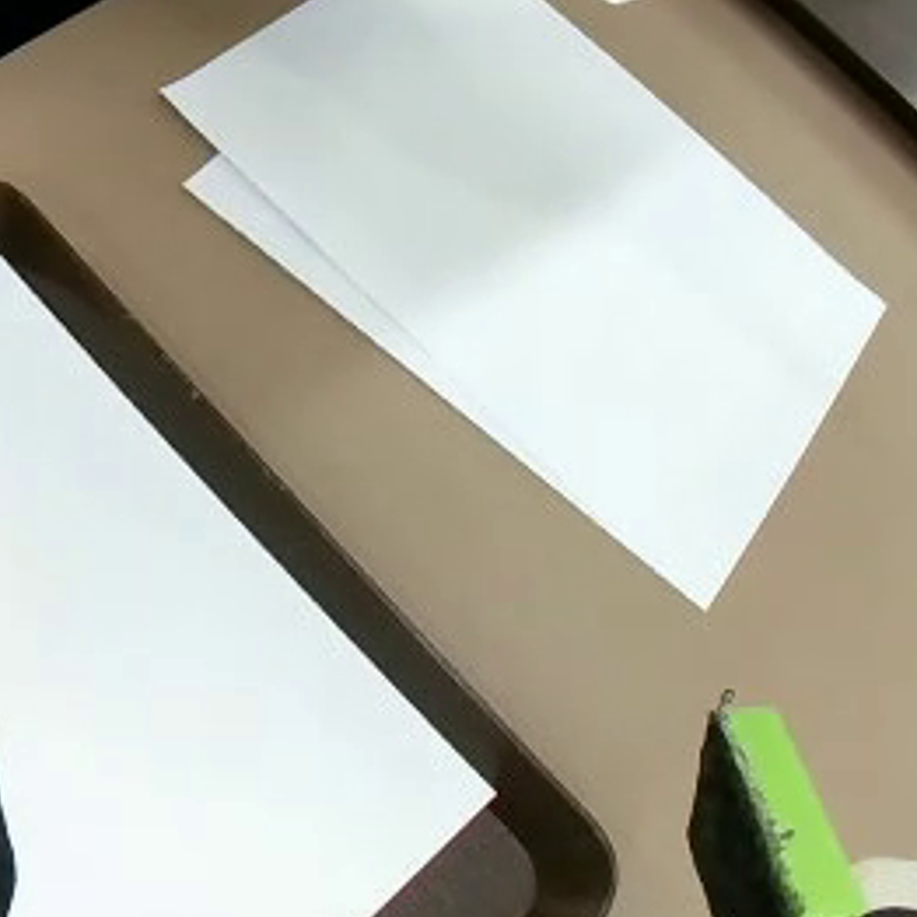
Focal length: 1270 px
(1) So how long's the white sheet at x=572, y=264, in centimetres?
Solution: 32.7 centimetres, roughly.
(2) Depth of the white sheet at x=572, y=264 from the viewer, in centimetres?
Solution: Looks like 58.0 centimetres.
